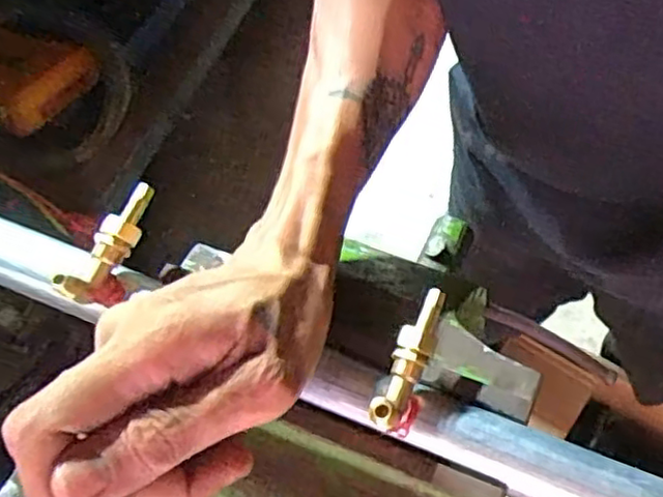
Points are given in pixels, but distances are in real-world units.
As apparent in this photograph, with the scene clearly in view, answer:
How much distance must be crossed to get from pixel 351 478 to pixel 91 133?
4.224 ft

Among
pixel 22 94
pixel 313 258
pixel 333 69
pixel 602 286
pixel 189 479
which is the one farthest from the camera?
pixel 22 94

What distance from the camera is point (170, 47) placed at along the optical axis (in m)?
1.573

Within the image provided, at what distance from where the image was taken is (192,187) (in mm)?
1639

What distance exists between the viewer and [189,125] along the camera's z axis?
1620 mm

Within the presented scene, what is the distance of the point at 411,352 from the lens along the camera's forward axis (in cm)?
29.6

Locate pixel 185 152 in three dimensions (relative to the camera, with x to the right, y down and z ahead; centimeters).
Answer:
(-32.1, -22.6, 162.3)

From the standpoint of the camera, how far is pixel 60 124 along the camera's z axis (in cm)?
140.4

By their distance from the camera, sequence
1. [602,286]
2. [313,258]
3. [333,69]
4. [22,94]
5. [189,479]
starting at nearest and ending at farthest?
[189,479], [313,258], [333,69], [602,286], [22,94]

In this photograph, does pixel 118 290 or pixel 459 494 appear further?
pixel 118 290

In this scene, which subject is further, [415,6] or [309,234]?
[415,6]

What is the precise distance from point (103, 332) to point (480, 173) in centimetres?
40.2

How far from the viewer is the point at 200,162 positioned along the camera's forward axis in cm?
165.9

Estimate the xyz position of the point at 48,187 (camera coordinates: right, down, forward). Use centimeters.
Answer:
(-51.5, -11.9, 136.4)

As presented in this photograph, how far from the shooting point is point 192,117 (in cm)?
163.0

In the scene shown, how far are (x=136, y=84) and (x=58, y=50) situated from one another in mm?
218

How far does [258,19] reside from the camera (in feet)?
5.874

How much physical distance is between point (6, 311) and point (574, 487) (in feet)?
3.777

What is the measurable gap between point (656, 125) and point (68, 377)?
27.8 centimetres

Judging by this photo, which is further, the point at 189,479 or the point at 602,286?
the point at 602,286

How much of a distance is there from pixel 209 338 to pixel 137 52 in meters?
1.366

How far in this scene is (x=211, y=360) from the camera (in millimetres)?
249

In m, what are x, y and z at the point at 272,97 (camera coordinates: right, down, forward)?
(-0.142, -0.399, 1.802)
